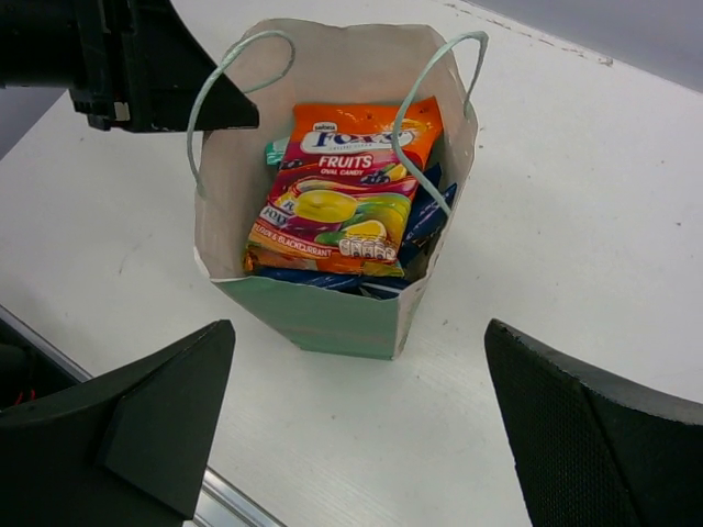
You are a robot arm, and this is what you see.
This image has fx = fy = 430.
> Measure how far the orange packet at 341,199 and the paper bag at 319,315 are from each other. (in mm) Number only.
85
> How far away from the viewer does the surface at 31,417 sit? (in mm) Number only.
67
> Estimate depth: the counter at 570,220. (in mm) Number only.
508
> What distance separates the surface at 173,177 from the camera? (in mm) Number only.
567
